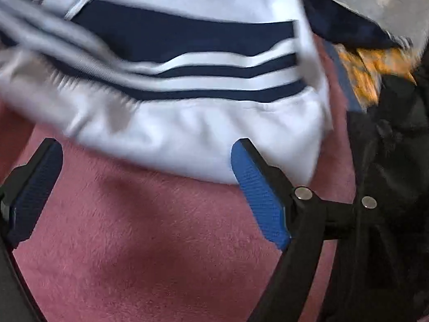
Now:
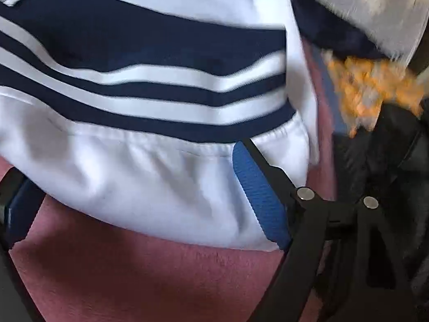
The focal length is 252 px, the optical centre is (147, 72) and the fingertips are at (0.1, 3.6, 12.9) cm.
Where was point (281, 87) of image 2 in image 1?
[296, 65]
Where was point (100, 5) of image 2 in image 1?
[145, 13]
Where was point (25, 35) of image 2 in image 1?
[91, 36]
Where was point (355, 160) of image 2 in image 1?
[366, 130]
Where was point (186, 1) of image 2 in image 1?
[212, 7]
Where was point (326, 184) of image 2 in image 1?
[342, 152]
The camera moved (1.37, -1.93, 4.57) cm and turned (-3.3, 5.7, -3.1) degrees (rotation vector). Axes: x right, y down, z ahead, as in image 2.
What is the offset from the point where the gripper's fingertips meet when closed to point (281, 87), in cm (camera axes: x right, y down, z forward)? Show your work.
Same point in image 1: (296, 65)
Lens distortion: significant, but it mostly cancels in the depth
With the camera's turn undone = (296, 65) rotated by (3.3, -5.7, 3.1) degrees = (265, 58)
Parallax in y = 58 - 87 = -29 px
Pixels from centre = 58 - 72 = -14 px
Depth = (focal length × move down - pixels from centre × move ahead) / parallax = (252 × (-1.93) - (-14) × 4.57) / (-29) = (-486.36 - (-63.98)) / (-29) = -422.38 / (-29) = 14.6 cm
Right of the camera ≈ 8.7 cm
Down from the camera ≈ 1.0 cm
From the fingertips = (right, down, depth) - fingertips = (8.7, 1.0, 14.6) - (0.1, 3.6, 12.9) = (8.6, -2.6, 1.7) cm
If I closed now, would that point be between the fingertips? no
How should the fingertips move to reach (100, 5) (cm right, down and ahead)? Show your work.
Same point in image 1: (145, 13)
Lens distortion: too large to triangulate
Depth ≈ 17.5 cm
Right of the camera ≈ -3.4 cm
Down from the camera ≈ -4.8 cm
From the fingertips = (right, down, depth) - fingertips = (-3.4, -4.8, 17.5) - (0.1, 3.6, 12.9) = (-3.5, -8.4, 4.6) cm
If I closed now, would that point be between the fingertips? no
